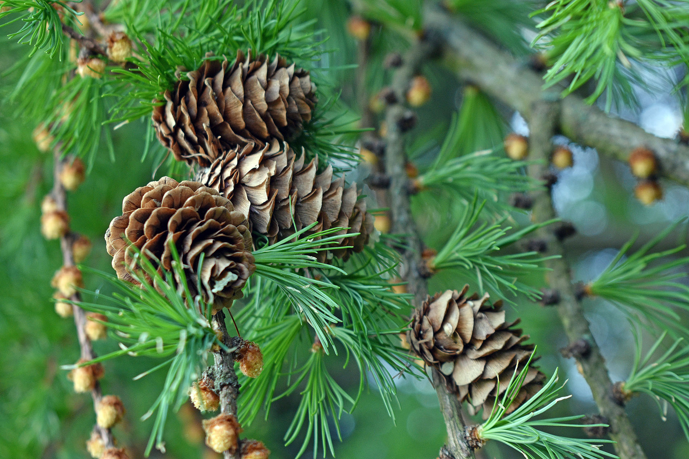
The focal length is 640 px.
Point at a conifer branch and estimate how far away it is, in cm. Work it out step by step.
Position in the image: (76, 296)
Opposite edges: (54, 149), (105, 446)
Span in pixels = √((105 − 54)² + (446 − 149)²) = 301 px
Actual span ≈ 6.7 cm
Depth = focal length × actual span ÷ span in pixels = 640 × 6.7 ÷ 301 = 14.2 cm
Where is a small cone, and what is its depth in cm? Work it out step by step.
Position in the image: (472, 348)
Opposite edges: (422, 303), (530, 397)
Span in pixels = √((530 − 422)² + (397 − 303)²) = 143 px
Actual span ≈ 2.6 cm
Depth = focal length × actual span ÷ span in pixels = 640 × 2.6 ÷ 143 = 11.6 cm
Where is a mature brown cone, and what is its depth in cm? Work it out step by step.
Position in the image: (288, 193)
Opposite edges: (211, 164), (372, 226)
Span in pixels = √((372 − 211)² + (226 − 164)²) = 173 px
Actual span ≈ 3.0 cm
Depth = focal length × actual span ÷ span in pixels = 640 × 3.0 ÷ 173 = 11.1 cm
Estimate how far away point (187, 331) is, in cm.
8.9
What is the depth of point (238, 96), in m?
0.115
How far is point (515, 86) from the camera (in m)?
0.182
